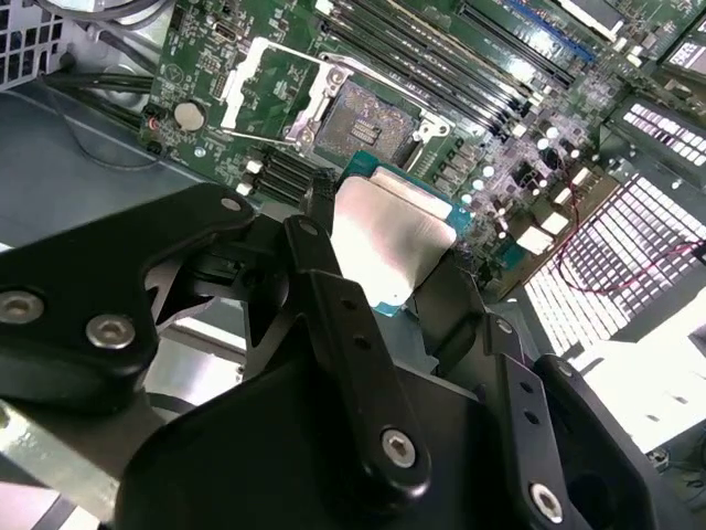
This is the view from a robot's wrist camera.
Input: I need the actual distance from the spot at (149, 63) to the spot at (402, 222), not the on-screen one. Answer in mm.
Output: roughly 258mm
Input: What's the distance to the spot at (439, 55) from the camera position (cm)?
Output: roughly 28.0cm
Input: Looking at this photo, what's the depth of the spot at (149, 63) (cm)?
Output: roughly 30.4cm
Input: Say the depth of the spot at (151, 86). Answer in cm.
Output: roughly 29.8cm
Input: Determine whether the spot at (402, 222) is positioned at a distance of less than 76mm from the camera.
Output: no
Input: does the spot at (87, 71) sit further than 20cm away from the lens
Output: yes
